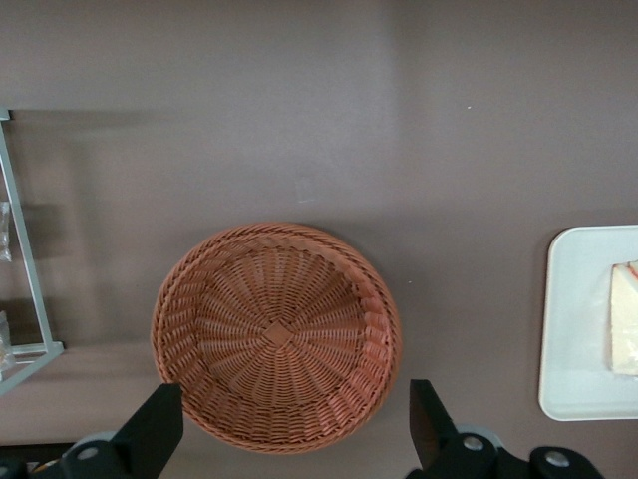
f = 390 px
How far from the surface at (x=577, y=73) is the tray near (x=568, y=330)? Report lengths in centimetres. Just the number.
31.9
depth from camera for the surface at (x=577, y=73)
Report lengths in centimetres. Just the number.
44.9
dist the surface at (x=78, y=144) to the surface at (x=528, y=347)? Report lengths in centimetres. Just the number.
63.6
What's the 3D distance the surface at (x=213, y=132) to the surface at (x=240, y=334)? Report lengths in centimetres. Just the number.
25.8
